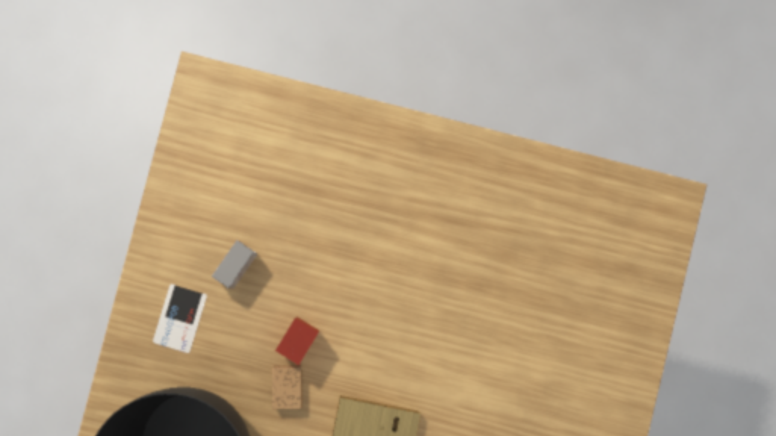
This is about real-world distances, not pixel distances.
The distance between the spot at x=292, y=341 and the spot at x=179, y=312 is 0.175 metres.
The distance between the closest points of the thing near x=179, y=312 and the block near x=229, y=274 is 0.029 metres.
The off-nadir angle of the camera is 8 deg.
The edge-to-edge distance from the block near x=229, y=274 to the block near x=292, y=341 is 0.095 metres.
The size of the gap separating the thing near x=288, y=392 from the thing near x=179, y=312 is 0.119 metres.
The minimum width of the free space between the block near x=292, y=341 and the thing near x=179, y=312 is 0.117 metres.
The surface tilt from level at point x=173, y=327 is 0 deg.
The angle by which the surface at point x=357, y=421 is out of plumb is 90 deg.
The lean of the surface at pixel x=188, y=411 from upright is 90 deg.
